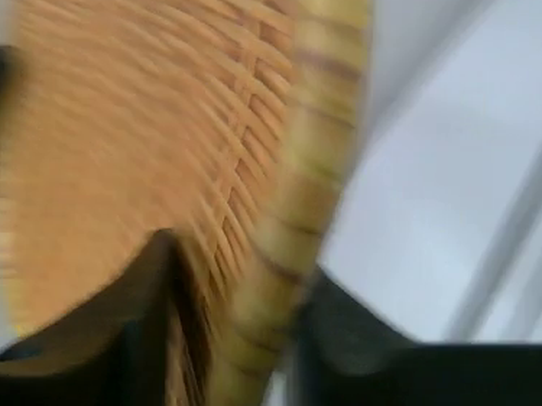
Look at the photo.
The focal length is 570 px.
Input: Is the gap between the camera and the point at (74,15) smaller than 5 in? True or false?
Output: False.
Input: Hey, which is nearer the camera, the point at (482,320) or the point at (155,283)?
Output: The point at (155,283).
Input: Give me the direct distance from the point at (123,307) to the point at (74,15). Measure in inches.
Output: Roughly 5.4 in.
Input: What's the z-distance of the point at (288,165) from the camera (inches)?
Output: Roughly 3.1 in.
